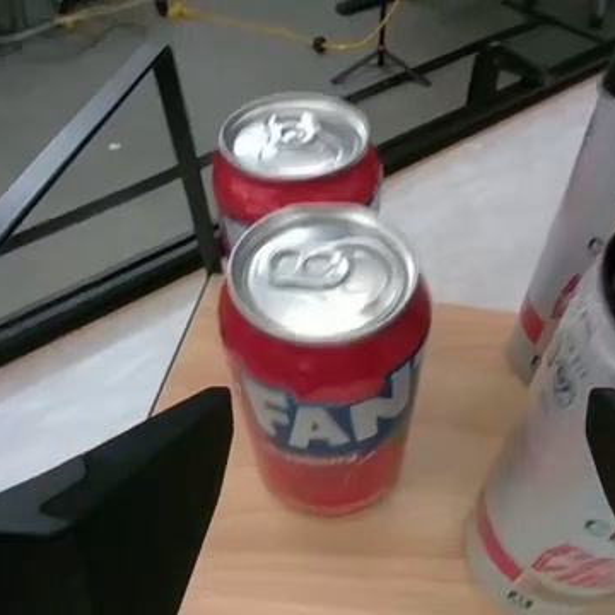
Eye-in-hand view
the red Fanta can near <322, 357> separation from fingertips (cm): 4.1
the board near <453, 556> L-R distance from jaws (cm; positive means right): +2.9
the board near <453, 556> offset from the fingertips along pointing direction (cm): 7.9
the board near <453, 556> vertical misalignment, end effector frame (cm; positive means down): +11.3
